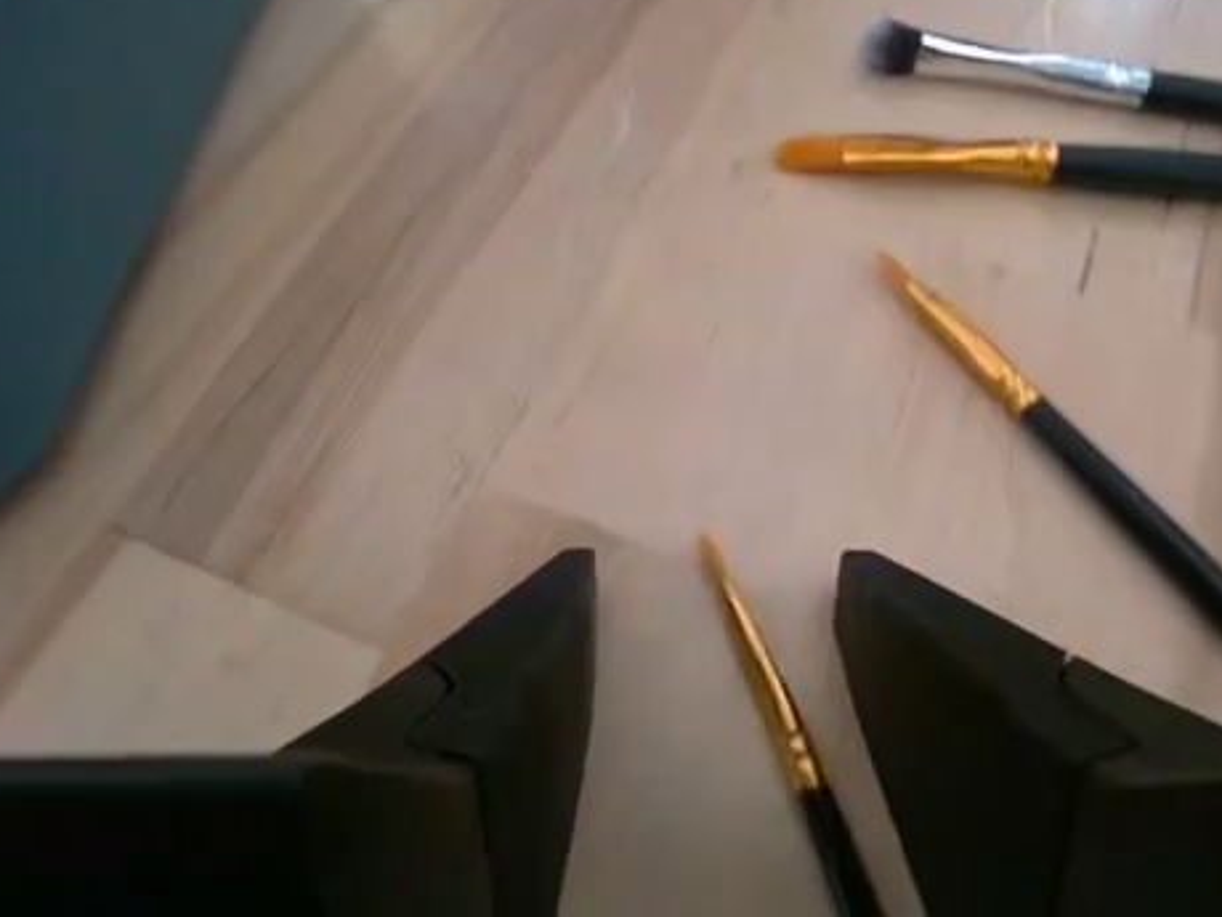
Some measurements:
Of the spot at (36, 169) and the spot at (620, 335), the spot at (36, 169) is higher.
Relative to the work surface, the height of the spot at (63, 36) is 3.7 cm.
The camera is 10.6 cm above the work surface.
